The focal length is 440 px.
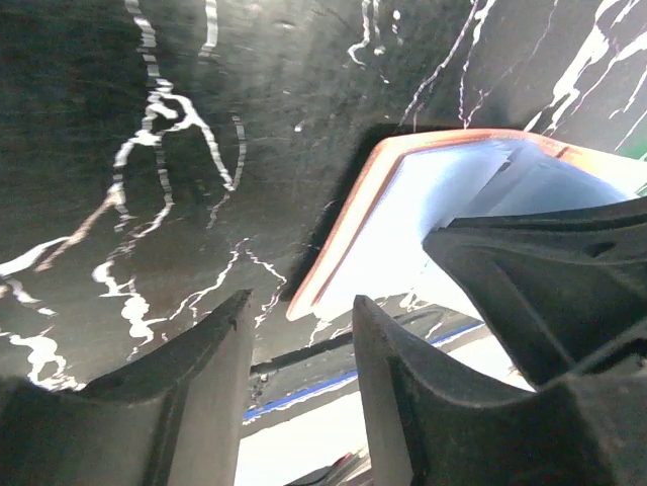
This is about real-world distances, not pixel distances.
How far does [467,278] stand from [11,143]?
0.17 m

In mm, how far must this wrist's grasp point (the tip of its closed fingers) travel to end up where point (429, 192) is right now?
68

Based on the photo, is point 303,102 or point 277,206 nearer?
point 303,102

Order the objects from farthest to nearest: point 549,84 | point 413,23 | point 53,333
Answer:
point 549,84 → point 53,333 → point 413,23

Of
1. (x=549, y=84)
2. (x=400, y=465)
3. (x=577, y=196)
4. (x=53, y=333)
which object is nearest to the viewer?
(x=400, y=465)

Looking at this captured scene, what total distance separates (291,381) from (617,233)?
8.96 inches

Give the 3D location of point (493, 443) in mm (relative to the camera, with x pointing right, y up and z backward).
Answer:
(17, -20, -45)

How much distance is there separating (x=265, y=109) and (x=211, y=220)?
41 millimetres

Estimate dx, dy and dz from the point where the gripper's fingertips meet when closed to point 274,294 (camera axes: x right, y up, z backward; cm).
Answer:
(-1.4, -0.3, -4.4)

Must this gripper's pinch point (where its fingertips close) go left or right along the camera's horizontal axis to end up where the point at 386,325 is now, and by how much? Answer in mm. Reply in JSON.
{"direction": "right", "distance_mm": 23}

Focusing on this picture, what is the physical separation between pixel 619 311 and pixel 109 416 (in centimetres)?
15.5

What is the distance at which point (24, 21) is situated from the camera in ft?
0.24

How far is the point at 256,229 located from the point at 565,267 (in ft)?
0.36

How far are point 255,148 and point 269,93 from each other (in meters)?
0.02

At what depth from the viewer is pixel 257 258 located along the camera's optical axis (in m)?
0.17

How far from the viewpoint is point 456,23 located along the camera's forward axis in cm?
12.0

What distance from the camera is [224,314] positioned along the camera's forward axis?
0.12m

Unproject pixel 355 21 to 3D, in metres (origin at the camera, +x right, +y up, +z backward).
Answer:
(0.008, 0.053, -0.105)

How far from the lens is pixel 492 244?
0.577ft

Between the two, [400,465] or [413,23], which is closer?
[400,465]

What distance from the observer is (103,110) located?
92 millimetres

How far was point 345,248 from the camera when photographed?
182 millimetres

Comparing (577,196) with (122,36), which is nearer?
(122,36)

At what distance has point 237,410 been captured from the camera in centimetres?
11.3

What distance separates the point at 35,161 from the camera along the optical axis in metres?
0.09

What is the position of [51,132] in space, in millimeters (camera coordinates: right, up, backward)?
(-58, 23, -90)

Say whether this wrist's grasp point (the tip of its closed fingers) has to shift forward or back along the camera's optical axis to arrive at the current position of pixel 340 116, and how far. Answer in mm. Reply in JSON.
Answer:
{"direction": "back", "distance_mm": 22}
